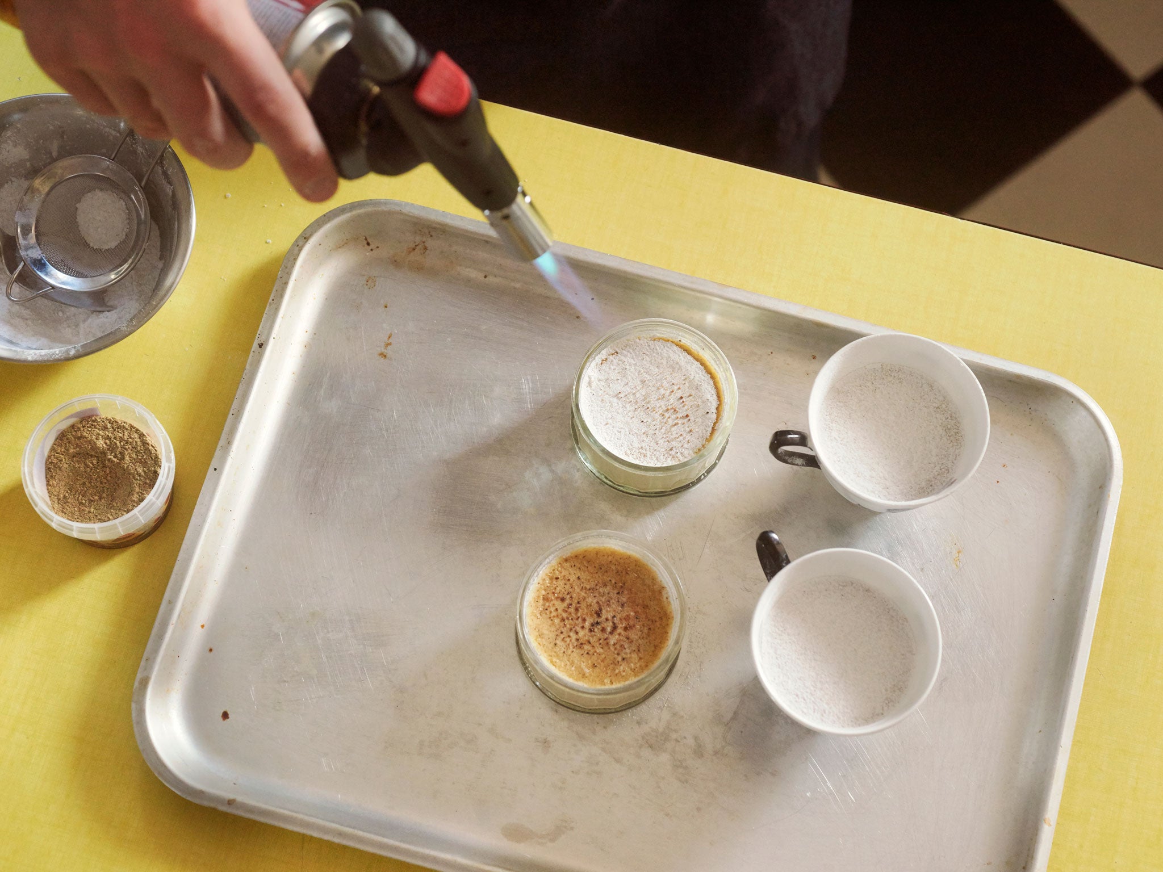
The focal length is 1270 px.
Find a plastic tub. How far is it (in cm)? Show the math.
Pixel: (117, 524)
Opposite edges: (53, 409), (148, 535)
Size in pixels = √((148 − 53)² + (535 − 409)²) = 158 px
Real size ≈ 8.0 cm
Depth = focal length × real size / size in pixels = 1270 × 8.0 / 158 = 64.3 cm
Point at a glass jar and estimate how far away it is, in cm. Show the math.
Pixel: (584, 691)
Opposite edges: (577, 709), (631, 537)
Size in pixels = √((631 − 577)² + (709 − 537)²) = 180 px
Real size ≈ 8.8 cm
Depth = focal length × real size / size in pixels = 1270 × 8.8 / 180 = 62.1 cm
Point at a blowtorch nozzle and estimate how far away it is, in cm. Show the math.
Pixel: (521, 227)
Opposite edges: (505, 206), (541, 255)
Size in pixels = √((541 − 505)² + (255 − 206)²) = 61 px
Real size ≈ 2.7 cm
Depth = focal length × real size / size in pixels = 1270 × 2.7 / 61 = 56.2 cm
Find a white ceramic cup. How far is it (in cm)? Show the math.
Pixel: (900, 356)
Opposite edges: (770, 447), (982, 391)
Size in pixels = √((982 − 770)² + (447 − 391)²) = 219 px
Real size ≈ 10.9 cm
Depth = focal length × real size / size in pixels = 1270 × 10.9 / 219 = 63.2 cm
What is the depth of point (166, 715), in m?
0.63
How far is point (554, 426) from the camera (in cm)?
66.9
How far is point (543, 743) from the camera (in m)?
0.63
